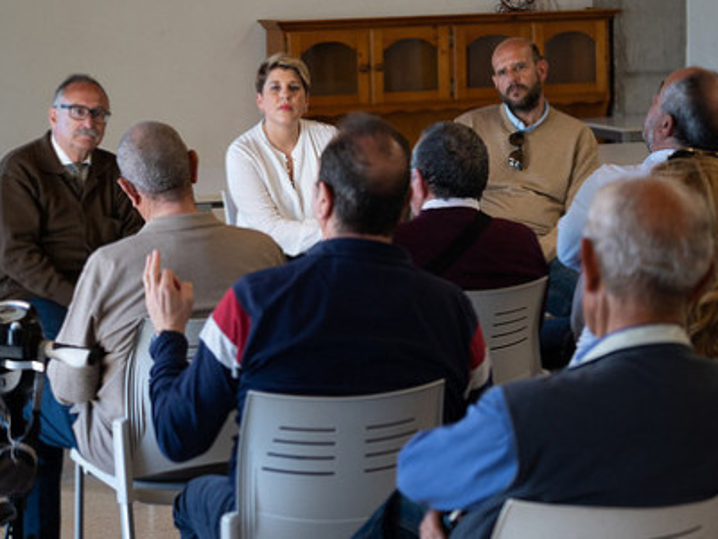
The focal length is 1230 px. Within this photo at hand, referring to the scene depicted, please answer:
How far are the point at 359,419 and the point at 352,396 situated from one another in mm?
42

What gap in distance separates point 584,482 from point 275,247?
154 centimetres

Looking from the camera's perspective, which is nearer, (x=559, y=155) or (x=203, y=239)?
(x=203, y=239)

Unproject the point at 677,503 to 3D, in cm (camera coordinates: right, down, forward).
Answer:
(42, 31, 160)

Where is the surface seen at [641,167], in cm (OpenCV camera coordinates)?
(77, -28, 333)

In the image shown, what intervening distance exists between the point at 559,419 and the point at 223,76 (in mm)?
6475

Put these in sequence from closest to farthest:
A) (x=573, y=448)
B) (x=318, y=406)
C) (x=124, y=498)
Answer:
(x=573, y=448) < (x=318, y=406) < (x=124, y=498)

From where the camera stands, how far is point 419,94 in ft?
25.9

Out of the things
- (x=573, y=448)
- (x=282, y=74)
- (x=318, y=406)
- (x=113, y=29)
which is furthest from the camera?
(x=113, y=29)

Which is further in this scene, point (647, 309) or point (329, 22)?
point (329, 22)

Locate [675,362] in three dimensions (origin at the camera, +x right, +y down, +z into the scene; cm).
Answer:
(42, 12, 161)

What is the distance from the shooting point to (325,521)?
2184mm

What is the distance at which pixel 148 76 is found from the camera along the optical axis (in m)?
7.62

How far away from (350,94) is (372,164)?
574 centimetres

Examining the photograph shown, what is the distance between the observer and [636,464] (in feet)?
5.11

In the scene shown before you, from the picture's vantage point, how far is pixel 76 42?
24.4 feet

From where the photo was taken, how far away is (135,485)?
2.83 metres

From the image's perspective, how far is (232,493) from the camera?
7.62ft

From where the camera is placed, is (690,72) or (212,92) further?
(212,92)

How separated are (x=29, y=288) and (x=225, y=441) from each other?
143 centimetres

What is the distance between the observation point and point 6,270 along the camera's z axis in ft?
13.1

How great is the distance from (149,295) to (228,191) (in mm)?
2275

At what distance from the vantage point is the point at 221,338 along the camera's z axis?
2133 millimetres
